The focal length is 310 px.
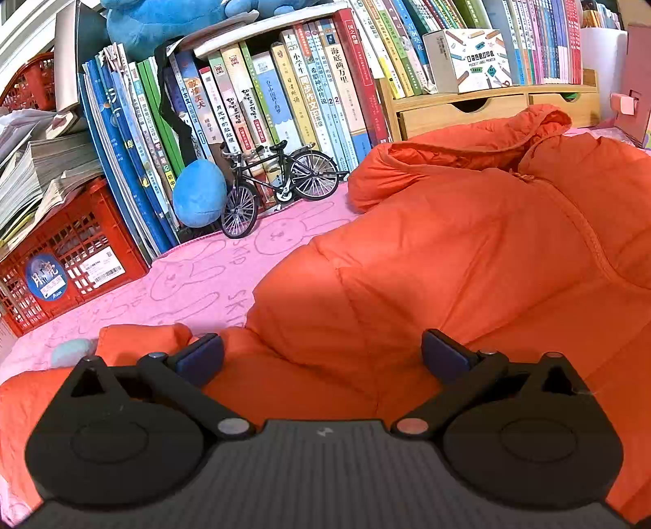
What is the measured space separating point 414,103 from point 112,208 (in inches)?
15.77

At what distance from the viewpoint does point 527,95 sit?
0.340 m

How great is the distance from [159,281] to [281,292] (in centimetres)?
23.2

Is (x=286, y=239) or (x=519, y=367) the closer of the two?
(x=519, y=367)

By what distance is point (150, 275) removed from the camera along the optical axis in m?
0.334

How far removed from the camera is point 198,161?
0.311m

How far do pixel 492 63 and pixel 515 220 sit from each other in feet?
1.085

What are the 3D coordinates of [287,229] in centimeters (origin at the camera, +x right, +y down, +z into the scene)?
(-4.1, -3.8, 32.2)

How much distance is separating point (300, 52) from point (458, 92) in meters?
0.213

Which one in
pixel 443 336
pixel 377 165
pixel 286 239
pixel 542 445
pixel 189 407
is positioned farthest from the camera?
pixel 286 239

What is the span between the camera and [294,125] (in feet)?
1.214

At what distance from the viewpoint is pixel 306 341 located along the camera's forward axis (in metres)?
0.138

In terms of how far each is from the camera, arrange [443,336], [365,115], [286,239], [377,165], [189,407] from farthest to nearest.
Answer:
[365,115], [286,239], [377,165], [443,336], [189,407]

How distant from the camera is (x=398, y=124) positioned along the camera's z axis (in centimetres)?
34.9

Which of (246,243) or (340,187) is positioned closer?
(246,243)

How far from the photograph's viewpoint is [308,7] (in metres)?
0.270

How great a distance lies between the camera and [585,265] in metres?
0.125

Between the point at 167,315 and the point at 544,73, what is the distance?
26.20 inches

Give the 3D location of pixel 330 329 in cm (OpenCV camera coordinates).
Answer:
(0.2, 3.0, 13.8)

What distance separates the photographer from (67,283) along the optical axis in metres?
0.323

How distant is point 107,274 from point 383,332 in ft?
1.229

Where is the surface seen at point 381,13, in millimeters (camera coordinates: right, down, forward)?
(79, -356, 319)

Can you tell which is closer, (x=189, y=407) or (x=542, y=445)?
(x=542, y=445)
